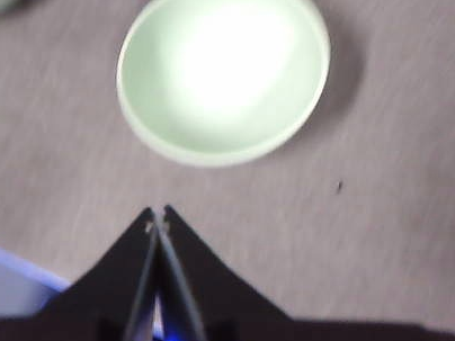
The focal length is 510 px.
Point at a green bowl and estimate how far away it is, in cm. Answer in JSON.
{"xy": [223, 63], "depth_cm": 38.3}
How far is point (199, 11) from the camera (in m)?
0.374
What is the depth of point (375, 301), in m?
0.303
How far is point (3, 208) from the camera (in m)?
0.397
